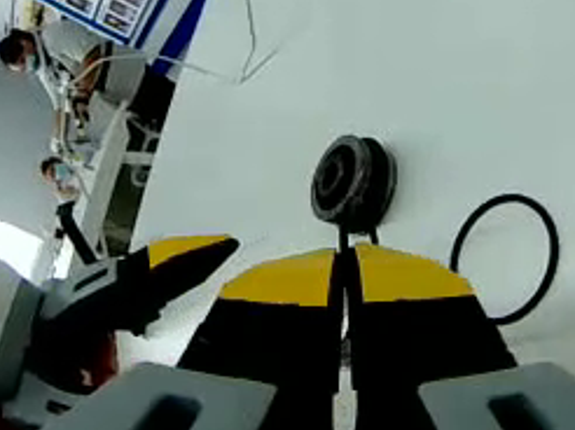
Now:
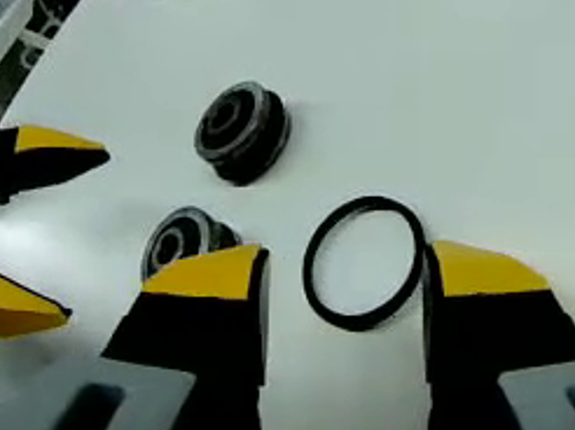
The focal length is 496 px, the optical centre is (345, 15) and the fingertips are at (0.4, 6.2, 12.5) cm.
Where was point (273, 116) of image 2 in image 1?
[376, 159]
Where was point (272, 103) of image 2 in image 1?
[371, 148]
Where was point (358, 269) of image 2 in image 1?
[496, 276]
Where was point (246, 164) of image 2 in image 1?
[365, 212]
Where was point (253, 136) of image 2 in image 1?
[363, 184]
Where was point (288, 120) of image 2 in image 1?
[392, 158]
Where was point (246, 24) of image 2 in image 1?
[331, 80]
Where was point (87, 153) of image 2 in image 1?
[217, 247]
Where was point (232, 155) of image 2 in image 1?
[349, 208]
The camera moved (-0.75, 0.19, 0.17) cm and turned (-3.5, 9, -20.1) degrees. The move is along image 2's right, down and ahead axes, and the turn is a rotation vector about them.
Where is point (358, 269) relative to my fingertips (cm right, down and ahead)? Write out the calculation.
In image 1: (496, 276)
Lens distortion: too large to triangulate
Depth ≈ 14.0 cm
Right of the camera ≈ 0.4 cm
Down from the camera ≈ 7.9 cm
Offset = (right, down, depth) - fingertips = (0.4, 7.9, 14.0) - (0.4, 6.2, 12.5) = (0.0, 1.7, 1.5) cm
Between the fingers? maybe
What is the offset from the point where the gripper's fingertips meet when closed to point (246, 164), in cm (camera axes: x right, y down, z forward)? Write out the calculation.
In image 1: (365, 212)
Lens distortion: too large to triangulate
Depth ≈ 19.4 cm
Right of the camera ≈ -4.1 cm
Down from the camera ≈ 6.1 cm
Offset = (right, down, depth) - fingertips = (-4.1, 6.1, 19.4) - (0.4, 6.2, 12.5) = (-4.5, -0.1, 6.9) cm
Between the fingers? no
